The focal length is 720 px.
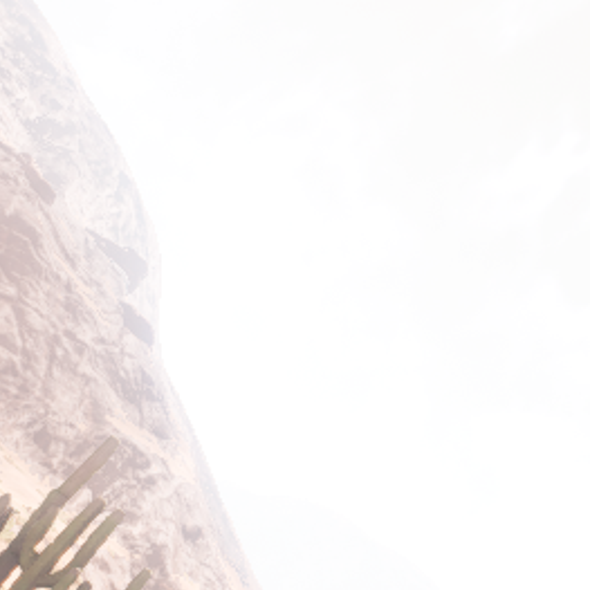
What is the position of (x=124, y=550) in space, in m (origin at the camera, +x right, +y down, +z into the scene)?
(-10.43, 15.85, 42.52)

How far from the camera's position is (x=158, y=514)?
46959mm

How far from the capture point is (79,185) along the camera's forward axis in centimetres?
8104

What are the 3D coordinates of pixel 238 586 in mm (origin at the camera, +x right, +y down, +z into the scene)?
(-4794, 25027, 58114)

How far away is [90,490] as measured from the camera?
44396 millimetres

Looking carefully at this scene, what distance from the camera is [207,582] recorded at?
4928 centimetres

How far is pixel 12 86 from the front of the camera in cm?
7859

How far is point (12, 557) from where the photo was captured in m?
15.4

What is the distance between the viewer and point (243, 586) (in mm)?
64791

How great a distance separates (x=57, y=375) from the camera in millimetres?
49391

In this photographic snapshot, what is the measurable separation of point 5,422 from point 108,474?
714 cm

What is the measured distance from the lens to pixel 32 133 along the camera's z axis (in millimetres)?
78724

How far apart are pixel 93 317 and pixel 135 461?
1425cm

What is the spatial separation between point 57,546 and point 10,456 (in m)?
28.5

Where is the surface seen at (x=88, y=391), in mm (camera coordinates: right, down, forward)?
(-14523, 7210, 51197)
